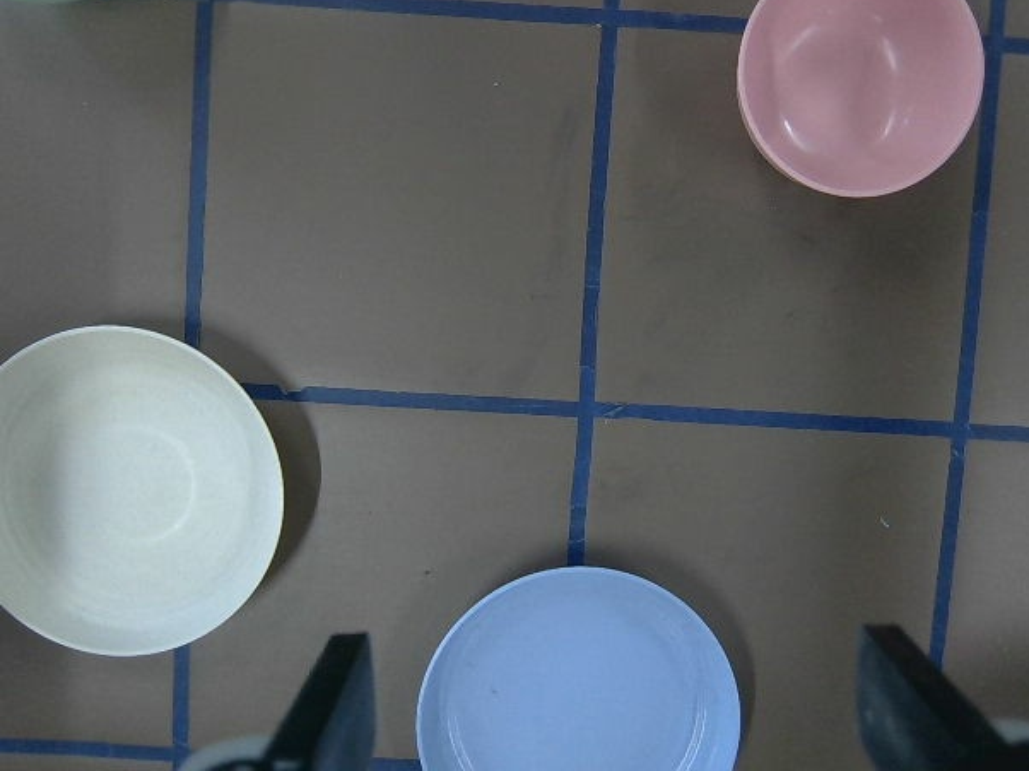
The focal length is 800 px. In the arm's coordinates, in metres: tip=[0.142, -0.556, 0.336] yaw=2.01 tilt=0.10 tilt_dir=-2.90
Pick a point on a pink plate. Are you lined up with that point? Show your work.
Pink plate: at (860, 65)
Where the gripper would land: (561, 446)
Offset right in the picture ~ 0.186 m
Offset up in the picture ~ 0.227 m
Picture right, in the arm's axes = (cos(yaw), sin(yaw)) = (cos(2.01), sin(2.01)) = (-0.425, 0.905)
Picture up, in the arm's axes = (-sin(yaw), cos(yaw)) = (-0.905, -0.425)
Move = offset right * picture right + offset up * picture up = 0.186 * (-0.425, 0.905) + 0.227 * (-0.905, -0.425) = (-0.284, 0.072) m
Target = tip + move = (0.142, -0.556) + (-0.284, 0.072) = (-0.142, -0.484) m
Length of the move = sqrt((-0.284)**2 + 0.072**2) = 0.293 m
Lined up (within 0.02 m)? 0.293 >= 0.02, so no
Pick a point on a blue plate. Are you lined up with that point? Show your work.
Blue plate: at (583, 669)
Where the gripper would land: (561, 446)
Offset right in the picture ~ 0.011 m
Offset up in the picture ~ -0.144 m
Picture right, in the arm's axes = (cos(yaw), sin(yaw)) = (cos(2.01), sin(2.01)) = (-0.425, 0.905)
Picture up, in the arm's axes = (-sin(yaw), cos(yaw)) = (-0.905, -0.425)
Move = offset right * picture right + offset up * picture up = 0.011 * (-0.425, 0.905) + (-0.144) * (-0.905, -0.425) = (0.126, 0.071) m
Target = tip + move = (0.142, -0.556) + (0.126, 0.071) = (0.268, -0.485) m
Length of the move = sqrt(0.126**2 + 0.071**2) = 0.145 m
Lined up (within 0.02 m)? 0.145 >= 0.02, so no
